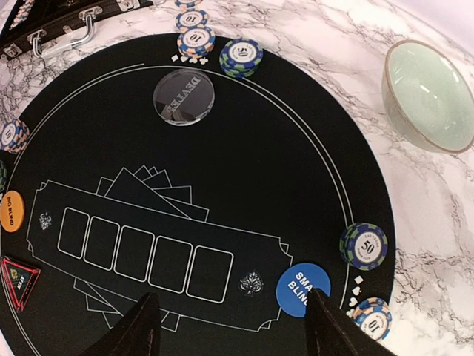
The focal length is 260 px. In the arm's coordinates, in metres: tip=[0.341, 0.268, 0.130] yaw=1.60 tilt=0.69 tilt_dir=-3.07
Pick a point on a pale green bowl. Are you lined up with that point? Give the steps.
Pale green bowl: at (428, 101)
Going straight down, the gripper lands at: (236, 269)
Error right in the image ≈ 0.208 m
Error up in the image ≈ 0.152 m
Image right, in the arm's axes = (cos(yaw), sin(yaw)) = (cos(1.60), sin(1.60)) = (-0.029, 1.000)
Image up, in the arm's axes = (-sin(yaw), cos(yaw)) = (-1.000, -0.029)
Move = error right · image right + error up · image up = 0.208 · (-0.029, 1.000) + 0.152 · (-1.000, -0.029) = (-0.158, 0.204) m
New position = tip + move = (0.341, 0.268) + (-0.158, 0.204) = (0.183, 0.472) m
Length of the move = √((-0.158)² + 0.204²) = 0.258 m
Lined up (within 0.02 m)? 0.258 ≥ 0.02, so no
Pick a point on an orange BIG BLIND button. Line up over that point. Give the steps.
Orange BIG BLIND button: at (12, 209)
Going straight down, the gripper lands at: (236, 269)
Error right in the image ≈ -0.260 m
Error up in the image ≈ 0.045 m
Image right, in the arm's axes = (cos(yaw), sin(yaw)) = (cos(1.60), sin(1.60)) = (-0.029, 1.000)
Image up, in the arm's axes = (-sin(yaw), cos(yaw)) = (-1.000, -0.029)
Move = error right · image right + error up · image up = -0.260 · (-0.029, 1.000) + 0.045 · (-1.000, -0.029) = (-0.037, -0.261) m
New position = tip + move = (0.341, 0.268) + (-0.037, -0.261) = (0.304, 0.007) m
Length of the move = √((-0.037)² + (-0.261)²) = 0.264 m
Lined up to begin with (within 0.02 m)? 0.264 ≥ 0.02, so no
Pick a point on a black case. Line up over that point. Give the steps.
Black case: at (52, 18)
Going straight down, the gripper lands at: (236, 269)
Error right in the image ≈ -0.249 m
Error up in the image ≈ 0.302 m
Image right, in the arm's axes = (cos(yaw), sin(yaw)) = (cos(1.60), sin(1.60)) = (-0.029, 1.000)
Image up, in the arm's axes = (-sin(yaw), cos(yaw)) = (-1.000, -0.029)
Move = error right · image right + error up · image up = -0.249 · (-0.029, 1.000) + 0.302 · (-1.000, -0.029) = (-0.295, -0.258) m
New position = tip + move = (0.341, 0.268) + (-0.295, -0.258) = (0.046, 0.010) m
Length of the move = √((-0.295)² + (-0.258)²) = 0.392 m
Lined up to begin with (within 0.02 m)? 0.392 ≥ 0.02, so no
